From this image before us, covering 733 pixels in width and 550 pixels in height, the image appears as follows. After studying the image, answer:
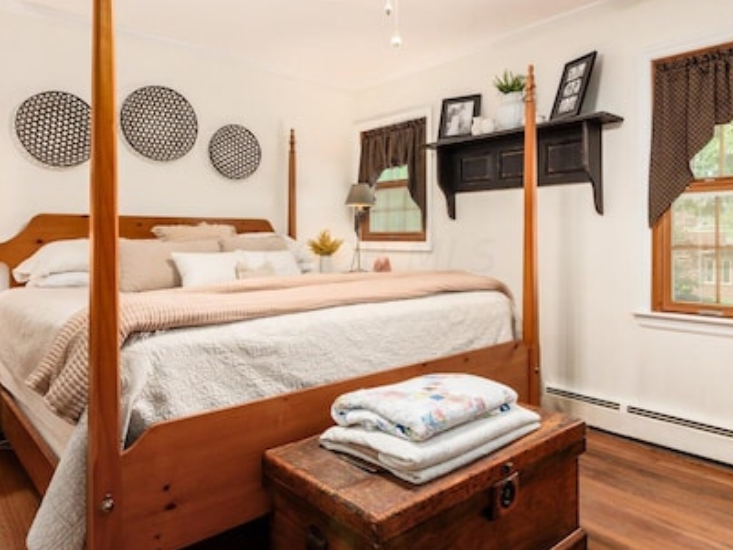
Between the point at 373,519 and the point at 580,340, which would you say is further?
the point at 580,340

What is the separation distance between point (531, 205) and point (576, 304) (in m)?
0.94

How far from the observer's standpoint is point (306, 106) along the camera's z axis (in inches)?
178

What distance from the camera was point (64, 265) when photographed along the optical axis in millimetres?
3034

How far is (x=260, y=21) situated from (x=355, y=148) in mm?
1583

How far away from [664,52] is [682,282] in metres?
1.20

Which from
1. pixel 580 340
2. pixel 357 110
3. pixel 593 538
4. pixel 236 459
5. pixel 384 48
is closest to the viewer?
pixel 236 459

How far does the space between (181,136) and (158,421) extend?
8.86 ft

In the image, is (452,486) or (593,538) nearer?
(452,486)

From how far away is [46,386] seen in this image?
1.72 m

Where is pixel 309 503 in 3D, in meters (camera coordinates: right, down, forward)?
(-0.15, 0.61, 1.53)

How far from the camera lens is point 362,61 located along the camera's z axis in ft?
13.7

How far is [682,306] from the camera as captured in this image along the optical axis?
289 cm

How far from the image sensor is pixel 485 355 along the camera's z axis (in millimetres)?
2545

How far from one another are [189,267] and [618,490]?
2.29 meters

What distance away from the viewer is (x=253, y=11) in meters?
3.28

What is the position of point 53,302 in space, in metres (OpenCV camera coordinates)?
(-1.27, 0.11, 2.34)

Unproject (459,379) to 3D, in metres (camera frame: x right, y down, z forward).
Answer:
(0.32, 0.35, 1.93)

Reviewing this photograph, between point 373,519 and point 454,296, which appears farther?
point 454,296

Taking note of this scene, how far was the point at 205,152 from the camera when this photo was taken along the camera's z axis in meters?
3.97

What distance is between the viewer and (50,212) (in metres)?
3.36

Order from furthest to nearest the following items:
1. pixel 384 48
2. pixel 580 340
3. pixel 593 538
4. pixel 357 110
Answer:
pixel 357 110, pixel 384 48, pixel 580 340, pixel 593 538

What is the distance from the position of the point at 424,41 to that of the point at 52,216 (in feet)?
8.49
